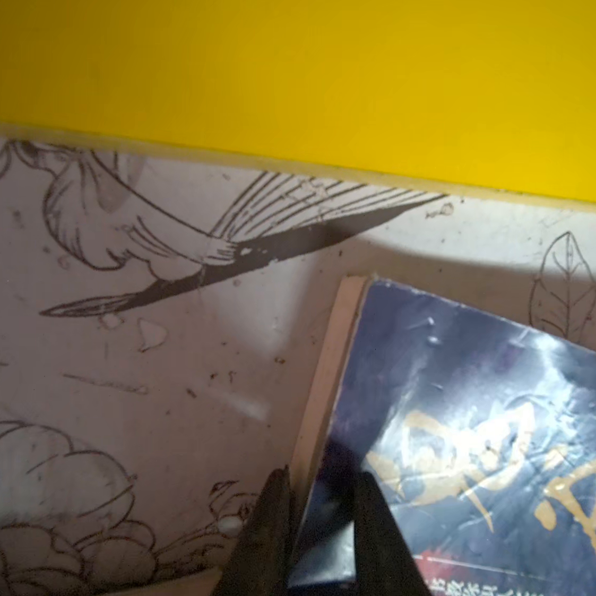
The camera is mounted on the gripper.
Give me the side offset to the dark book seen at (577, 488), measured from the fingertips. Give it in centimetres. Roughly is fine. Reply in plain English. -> Centering the tool tip on the dark book seen at (577, 488) calls for a sideways translation of 8 centimeters to the right.
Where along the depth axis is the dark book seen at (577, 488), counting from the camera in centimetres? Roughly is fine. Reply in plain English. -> From the viewpoint of this photo, the dark book seen at (577, 488) is 11 centimeters away.
